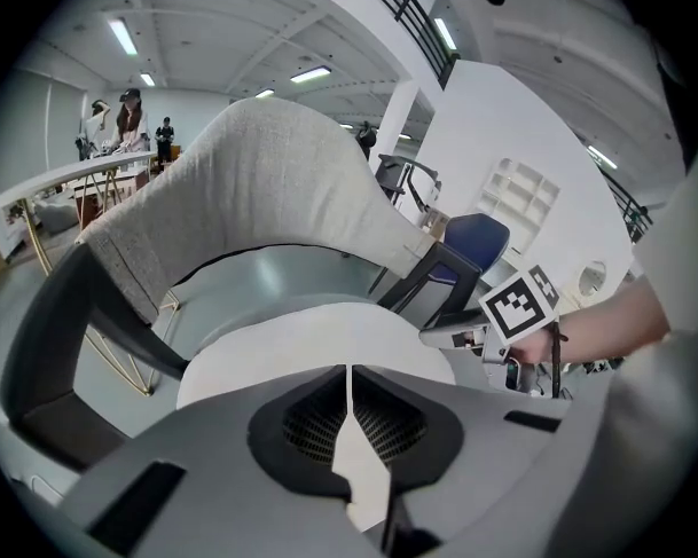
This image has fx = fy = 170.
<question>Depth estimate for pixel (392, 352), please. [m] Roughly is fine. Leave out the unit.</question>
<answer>0.31</answer>
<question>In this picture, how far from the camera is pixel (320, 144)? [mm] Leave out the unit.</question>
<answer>283</answer>
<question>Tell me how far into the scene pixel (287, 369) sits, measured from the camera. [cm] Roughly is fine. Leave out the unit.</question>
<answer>23</answer>
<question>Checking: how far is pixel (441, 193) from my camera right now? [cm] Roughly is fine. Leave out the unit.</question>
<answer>257</answer>
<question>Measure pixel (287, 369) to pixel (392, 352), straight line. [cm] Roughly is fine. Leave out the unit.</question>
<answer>19</answer>
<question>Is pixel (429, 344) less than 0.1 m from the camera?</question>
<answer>no</answer>
